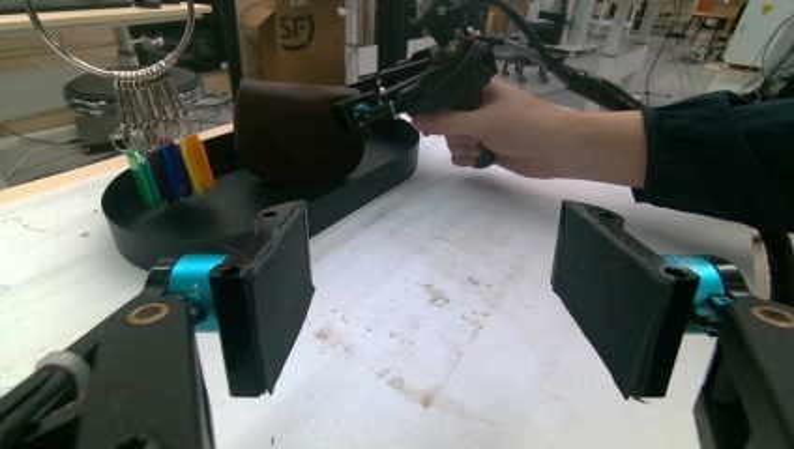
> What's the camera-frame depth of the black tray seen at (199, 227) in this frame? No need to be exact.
31 cm
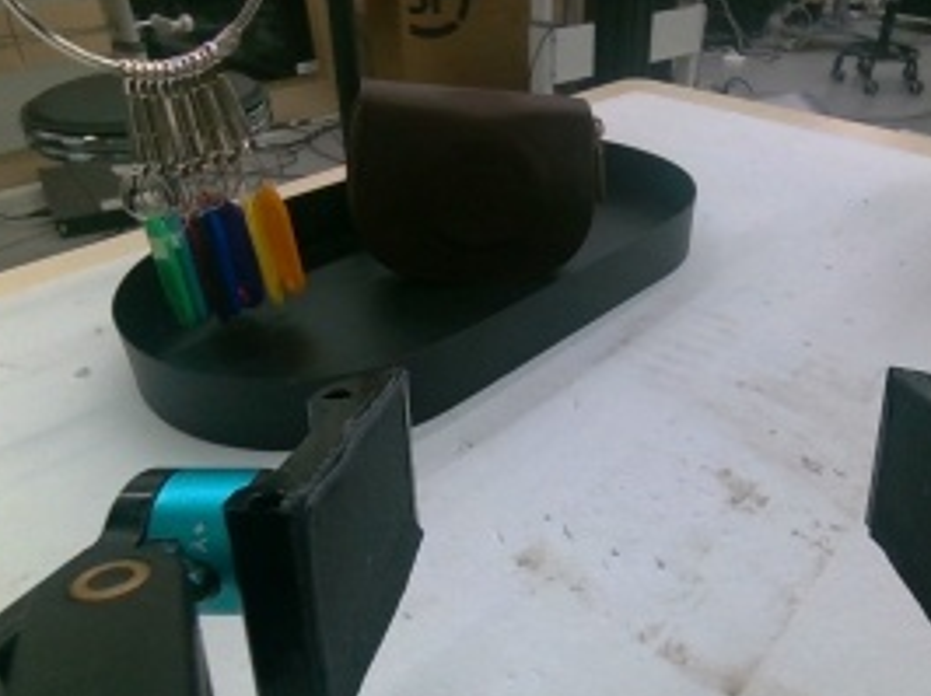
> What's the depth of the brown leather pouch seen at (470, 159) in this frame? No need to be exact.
32 cm
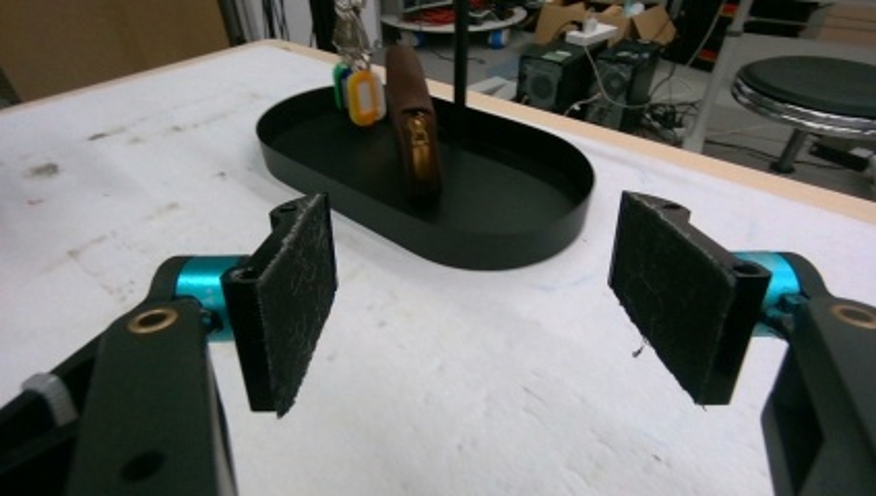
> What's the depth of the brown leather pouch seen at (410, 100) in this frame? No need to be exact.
29 cm
